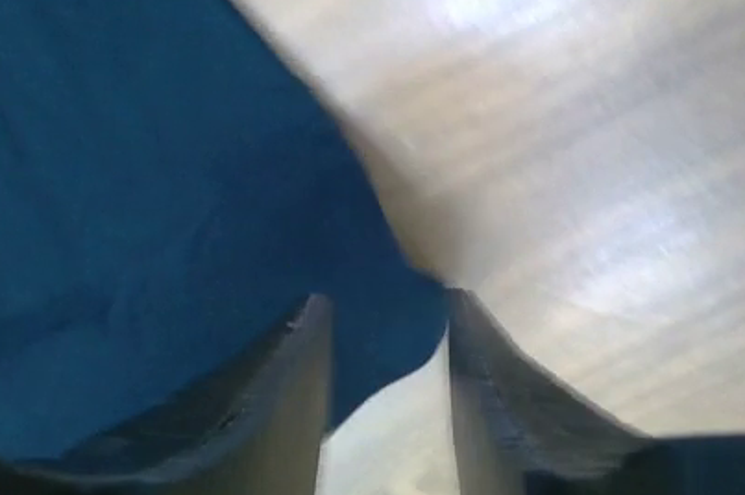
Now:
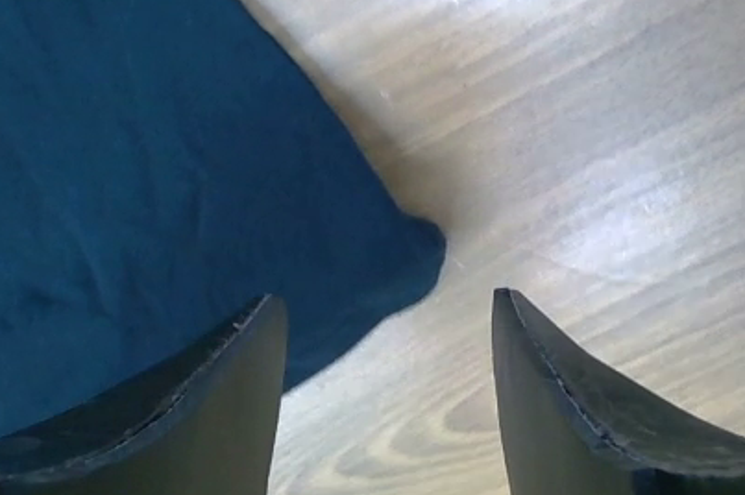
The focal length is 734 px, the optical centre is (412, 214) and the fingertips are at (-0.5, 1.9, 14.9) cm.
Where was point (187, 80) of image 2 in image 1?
[219, 127]
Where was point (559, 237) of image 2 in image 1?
[578, 280]
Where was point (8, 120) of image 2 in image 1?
[42, 162]
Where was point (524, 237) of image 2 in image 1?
[542, 280]
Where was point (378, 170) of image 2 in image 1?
[394, 219]
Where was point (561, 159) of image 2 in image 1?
[579, 205]
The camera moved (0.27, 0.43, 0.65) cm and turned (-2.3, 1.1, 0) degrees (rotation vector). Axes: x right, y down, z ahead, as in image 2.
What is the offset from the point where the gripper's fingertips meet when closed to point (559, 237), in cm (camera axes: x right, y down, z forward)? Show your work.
Same point in image 1: (578, 280)
Lens distortion: small
Corrected for the turn = (578, 280) rotated by (2.3, -1.1, 0) degrees = (563, 250)
Parallax in y = 250 - 237 = 13 px
Pixels from centre = 250 - 214 = 36 px
Depth = (focal length × move down - pixels from centre × move ahead) / parallax = (734 × 0.43 - 36 × 0.65) / 13 = (315.62 - 23.4) / 13 = 292.22 / 13 = 22.5 cm
Right of the camera = (x - centre x) × depth / focal length = (559 - 412) × 22.5 / 734 = 4.5 cm
Down from the camera = (y - centre y) × depth / focal length = (237 - 214) × 22.5 / 734 = 0.7 cm
Offset = (right, down, depth) - fingertips = (4.5, 0.7, 22.5) - (-0.5, 1.9, 14.9) = (5.0, -1.2, 7.6) cm
Between the fingers? no
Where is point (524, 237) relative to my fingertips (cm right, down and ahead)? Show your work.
Same point in image 1: (542, 280)
Lens distortion: small
Corrected for the turn = (542, 280) rotated by (2.3, -1.1, 0) degrees = (527, 250)
Parallax in y = 250 - 237 = 13 px
Pixels from centre = 250 - 214 = 36 px
Depth = (focal length × move down - pixels from centre × move ahead) / parallax = (734 × 0.43 - 36 × 0.65) / 13 = (315.62 - 23.4) / 13 = 292.22 / 13 = 22.5 cm
Right of the camera = (x - centre x) × depth / focal length = (524 - 412) × 22.5 / 734 = 3.4 cm
Down from the camera = (y - centre y) × depth / focal length = (237 - 214) × 22.5 / 734 = 0.7 cm
Offset = (right, down, depth) - fingertips = (3.4, 0.7, 22.5) - (-0.5, 1.9, 14.9) = (3.9, -1.2, 7.6) cm
Between the fingers? no
